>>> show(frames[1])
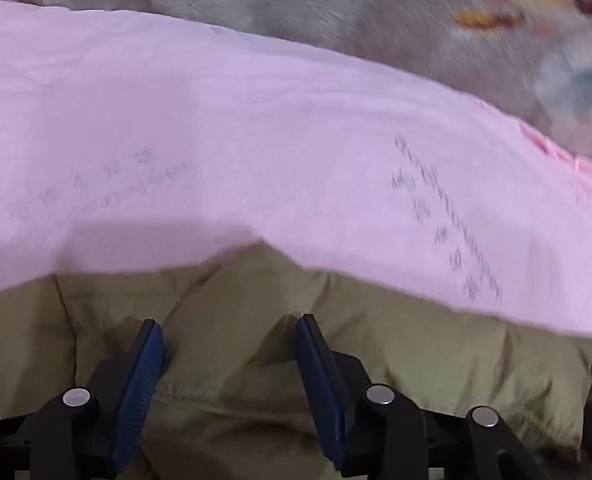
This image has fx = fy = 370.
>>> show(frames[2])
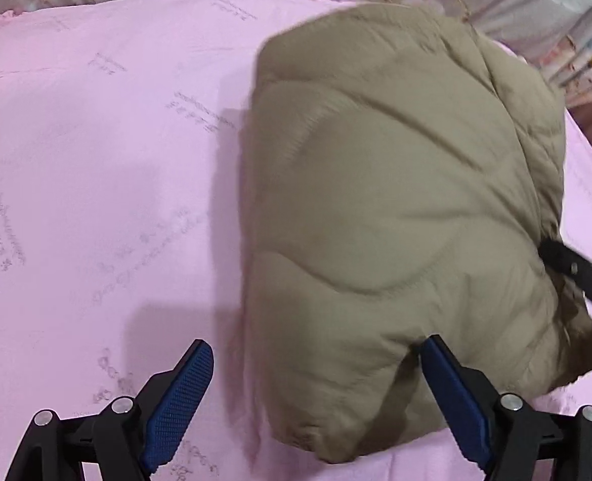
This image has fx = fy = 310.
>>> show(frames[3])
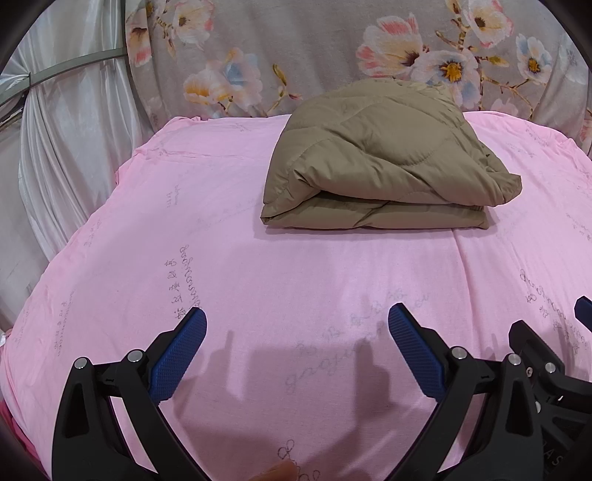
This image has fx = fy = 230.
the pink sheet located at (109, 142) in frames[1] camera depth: 14.1 centimetres
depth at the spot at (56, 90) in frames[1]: 14.3 centimetres
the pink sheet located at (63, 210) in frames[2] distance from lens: 22.1 centimetres
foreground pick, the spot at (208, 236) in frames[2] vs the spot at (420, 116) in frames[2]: The spot at (420, 116) in frames[2]
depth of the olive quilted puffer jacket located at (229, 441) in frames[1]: 10.8 centimetres
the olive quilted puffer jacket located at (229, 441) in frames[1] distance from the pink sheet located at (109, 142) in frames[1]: 13.0 centimetres
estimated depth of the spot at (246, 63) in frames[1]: 17.6 centimetres
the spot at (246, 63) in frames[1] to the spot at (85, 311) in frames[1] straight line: 14.4 centimetres
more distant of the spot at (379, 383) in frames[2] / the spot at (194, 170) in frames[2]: The spot at (194, 170) in frames[2]
